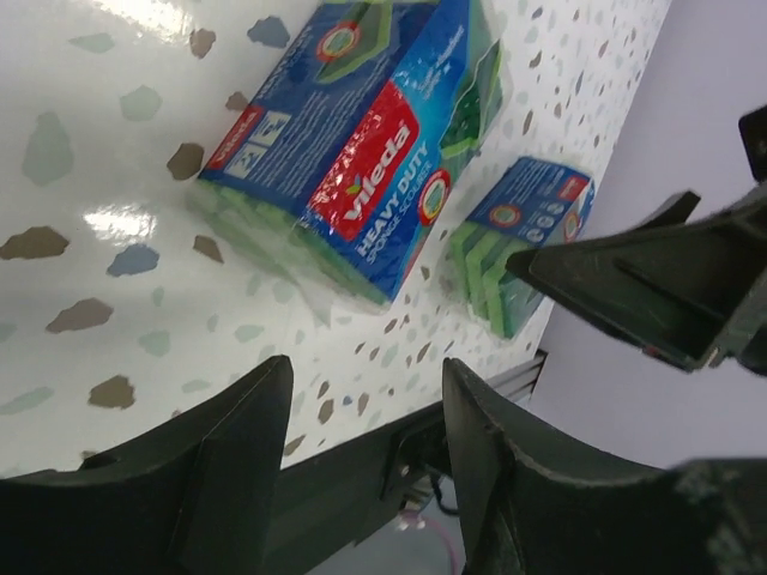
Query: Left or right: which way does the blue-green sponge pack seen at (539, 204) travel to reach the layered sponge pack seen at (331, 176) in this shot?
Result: Left.
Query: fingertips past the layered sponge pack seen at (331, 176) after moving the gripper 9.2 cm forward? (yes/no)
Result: Yes.
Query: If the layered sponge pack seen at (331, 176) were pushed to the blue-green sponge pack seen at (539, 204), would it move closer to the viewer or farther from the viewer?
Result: Farther.
